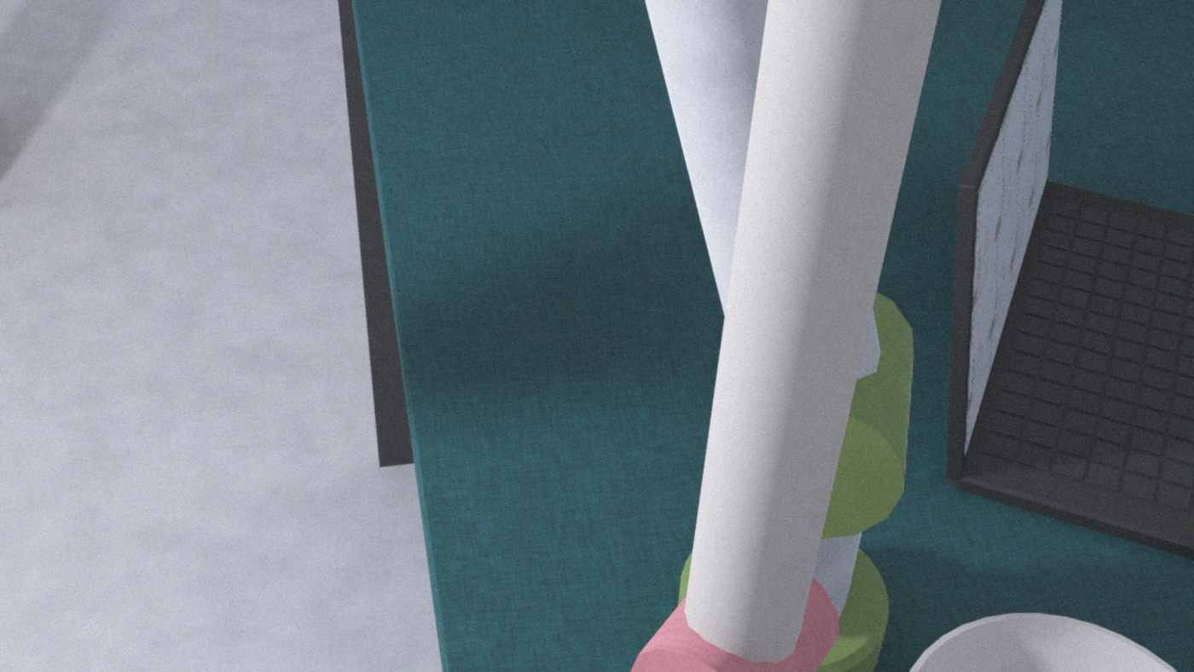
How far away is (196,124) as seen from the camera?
231.0cm

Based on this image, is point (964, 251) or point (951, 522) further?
point (951, 522)

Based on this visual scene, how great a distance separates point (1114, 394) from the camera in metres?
0.876

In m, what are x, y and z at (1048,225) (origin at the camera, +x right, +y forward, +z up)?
(0.302, 1.000, 0.074)

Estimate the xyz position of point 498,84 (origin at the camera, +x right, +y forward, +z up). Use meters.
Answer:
(-0.075, 1.133, 0.191)

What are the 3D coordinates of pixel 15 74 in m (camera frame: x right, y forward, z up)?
(-0.934, 2.399, 0.420)

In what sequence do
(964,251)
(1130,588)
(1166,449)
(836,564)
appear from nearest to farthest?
(836,564) < (964,251) < (1130,588) < (1166,449)

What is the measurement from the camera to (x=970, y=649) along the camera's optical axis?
0.706 meters

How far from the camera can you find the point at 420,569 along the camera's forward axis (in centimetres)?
166.1

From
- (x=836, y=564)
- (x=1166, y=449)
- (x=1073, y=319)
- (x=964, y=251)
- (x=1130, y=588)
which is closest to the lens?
(x=836, y=564)

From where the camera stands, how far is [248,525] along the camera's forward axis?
66.92 inches

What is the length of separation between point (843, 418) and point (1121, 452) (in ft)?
1.520

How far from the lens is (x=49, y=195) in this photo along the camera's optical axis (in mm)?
2158

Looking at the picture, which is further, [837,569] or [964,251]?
[964,251]

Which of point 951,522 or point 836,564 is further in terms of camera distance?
point 951,522

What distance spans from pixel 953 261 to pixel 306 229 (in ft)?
4.286

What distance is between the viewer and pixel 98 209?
7.012ft

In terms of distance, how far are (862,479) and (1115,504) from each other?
0.265 meters

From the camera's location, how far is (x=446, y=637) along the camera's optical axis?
744 mm

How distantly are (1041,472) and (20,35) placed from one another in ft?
7.002

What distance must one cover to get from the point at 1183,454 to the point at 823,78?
576 millimetres

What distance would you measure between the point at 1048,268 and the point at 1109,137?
196 mm

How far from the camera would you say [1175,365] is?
2.949 ft
